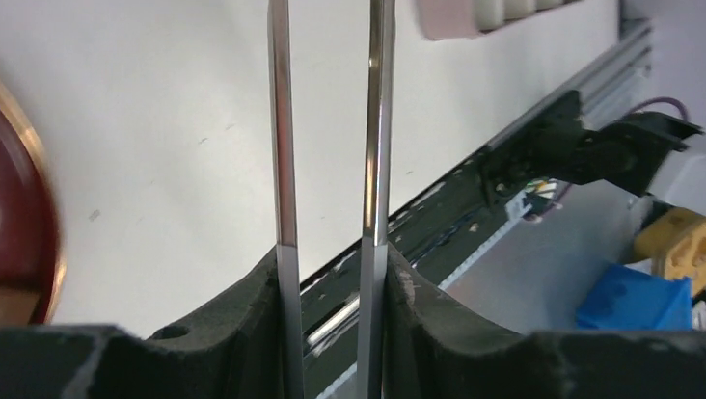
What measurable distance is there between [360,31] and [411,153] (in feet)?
0.41

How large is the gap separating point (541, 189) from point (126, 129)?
1.602 ft

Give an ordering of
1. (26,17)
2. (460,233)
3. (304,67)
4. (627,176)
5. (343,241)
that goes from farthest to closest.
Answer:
(460,233) → (627,176) → (343,241) → (304,67) → (26,17)

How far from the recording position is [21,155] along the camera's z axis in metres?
0.22

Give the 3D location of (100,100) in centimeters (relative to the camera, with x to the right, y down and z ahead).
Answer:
(-15.2, -5.9, 24.3)

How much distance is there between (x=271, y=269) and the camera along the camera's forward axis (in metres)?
0.11

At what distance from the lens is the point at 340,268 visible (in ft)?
1.28

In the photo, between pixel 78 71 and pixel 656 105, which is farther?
pixel 656 105

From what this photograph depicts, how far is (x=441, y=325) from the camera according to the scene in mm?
75

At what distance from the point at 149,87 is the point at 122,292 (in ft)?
0.46

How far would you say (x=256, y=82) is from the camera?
29.6 cm

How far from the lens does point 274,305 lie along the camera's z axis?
8.7cm

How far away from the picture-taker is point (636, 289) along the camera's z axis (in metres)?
0.71

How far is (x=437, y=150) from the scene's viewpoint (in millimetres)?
425

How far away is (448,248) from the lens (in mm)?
471

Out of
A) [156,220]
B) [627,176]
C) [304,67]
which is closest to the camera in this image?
[156,220]

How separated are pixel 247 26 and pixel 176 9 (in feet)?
0.15

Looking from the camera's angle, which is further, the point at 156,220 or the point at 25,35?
the point at 156,220

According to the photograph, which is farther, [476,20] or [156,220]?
[476,20]

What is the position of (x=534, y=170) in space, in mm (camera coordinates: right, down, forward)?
(215, -35, 500)

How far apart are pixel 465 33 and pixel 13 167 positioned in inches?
12.81

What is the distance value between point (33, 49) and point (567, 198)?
2.051ft

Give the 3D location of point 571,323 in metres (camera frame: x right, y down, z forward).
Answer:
(0.374, 0.213, 0.727)
